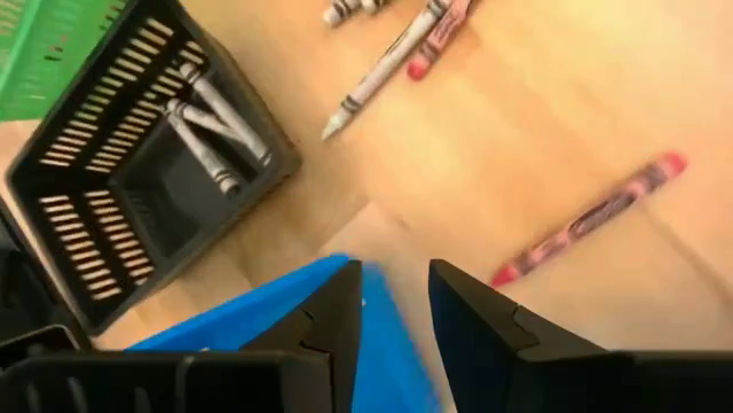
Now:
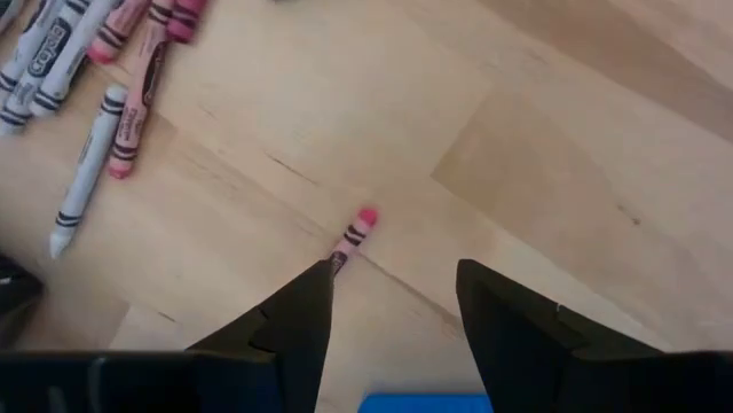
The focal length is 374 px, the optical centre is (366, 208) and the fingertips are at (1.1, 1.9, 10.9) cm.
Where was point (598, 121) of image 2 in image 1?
out of view
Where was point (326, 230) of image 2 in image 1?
[608, 166]
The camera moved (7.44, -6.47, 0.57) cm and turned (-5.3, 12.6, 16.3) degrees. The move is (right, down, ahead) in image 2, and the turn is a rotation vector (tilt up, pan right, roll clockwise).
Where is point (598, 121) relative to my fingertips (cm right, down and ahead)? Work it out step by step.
Same point in image 1: out of view, so can't triangulate
Depth ≈ 14.5 cm
Right of the camera = (x − centre x) × depth / focal length = (598 − 366) × 14.5 / 374 = 9.0 cm
Down from the camera = (y − centre y) × depth / focal length = (121 − 208) × 14.5 / 374 = -3.4 cm
From the fingertips = (right, down, depth) − fingertips = (9.0, -3.4, 14.5) − (1.1, 1.9, 10.9) = (7.9, -5.3, 3.6) cm
Between the fingers? no
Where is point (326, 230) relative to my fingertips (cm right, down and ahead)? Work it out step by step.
Same point in image 1: (608, 166)
Lens distortion: small
With the camera's turn undone = (608, 166) rotated by (5.3, -12.6, -16.3) degrees = (485, 87)
Shift in x = 485 − 326 = 159 px
Pixels from centre = 485 − 366 = 119 px
Depth = (focal length × move right − pixels from centre × move ahead) / shift = (374 × 7.44 − 119 × 0.57) / 159 = (2782.56 − 67.83) / 159 = 2714.73 / 159 = 17.1 cm
Right of the camera = (x − centre x) × depth / focal length = (326 − 366) × 17.1 / 374 = -1.8 cm
Down from the camera = (y − centre y) × depth / focal length = (230 − 208) × 17.1 / 374 = 1.0 cm
From the fingertips = (right, down, depth) − fingertips = (-1.8, 1.0, 17.1) − (1.1, 1.9, 10.9) = (-2.9, -0.9, 6.2) cm
Between the fingers? no
